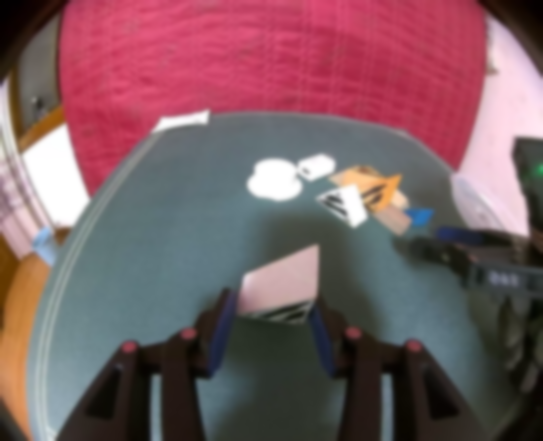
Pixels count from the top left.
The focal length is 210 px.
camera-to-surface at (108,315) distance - 12.5 centimetres
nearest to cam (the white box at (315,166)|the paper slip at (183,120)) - the white box
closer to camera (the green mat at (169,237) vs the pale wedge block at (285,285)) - the pale wedge block
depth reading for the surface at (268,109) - 52.1 centimetres
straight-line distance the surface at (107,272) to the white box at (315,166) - 26.0 centimetres
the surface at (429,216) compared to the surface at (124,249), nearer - the surface at (124,249)
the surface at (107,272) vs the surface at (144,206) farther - the surface at (144,206)
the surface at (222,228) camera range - 19.6 centimetres
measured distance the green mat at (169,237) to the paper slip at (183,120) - 39.9 centimetres
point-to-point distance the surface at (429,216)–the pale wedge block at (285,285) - 21.7 centimetres
